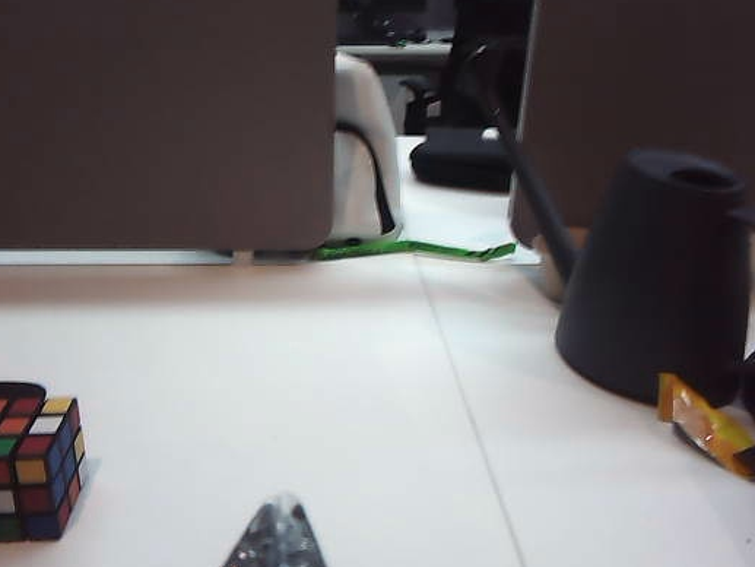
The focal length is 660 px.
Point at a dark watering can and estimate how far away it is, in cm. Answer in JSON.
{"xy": [665, 278], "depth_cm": 49.5}
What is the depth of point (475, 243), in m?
0.833
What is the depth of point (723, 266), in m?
0.483
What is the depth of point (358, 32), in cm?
389.0
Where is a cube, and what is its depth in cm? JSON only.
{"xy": [12, 469], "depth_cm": 36.3}
